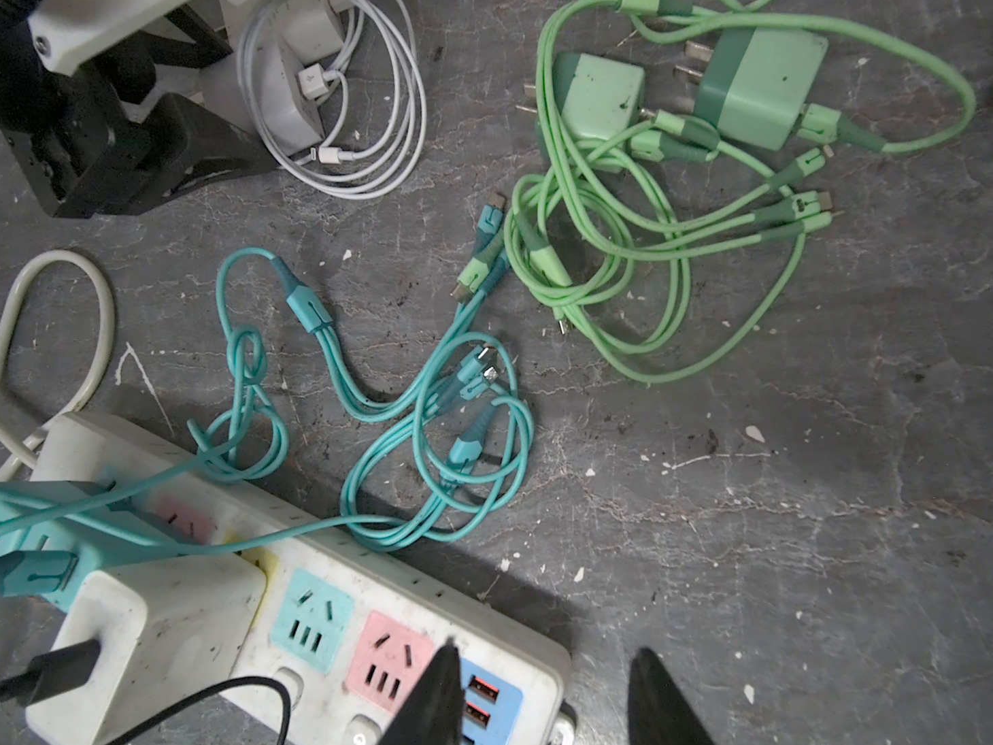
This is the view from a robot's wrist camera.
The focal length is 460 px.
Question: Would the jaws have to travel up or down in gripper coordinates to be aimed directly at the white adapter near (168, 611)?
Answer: down

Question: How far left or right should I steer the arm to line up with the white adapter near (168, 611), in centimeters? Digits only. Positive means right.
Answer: -13.6

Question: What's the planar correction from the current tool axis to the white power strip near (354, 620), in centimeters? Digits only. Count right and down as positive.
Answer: -8.3, 8.3

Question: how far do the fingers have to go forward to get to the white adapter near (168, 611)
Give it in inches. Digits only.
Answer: 2.2

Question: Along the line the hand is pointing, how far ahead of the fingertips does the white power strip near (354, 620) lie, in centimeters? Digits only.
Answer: 8.1

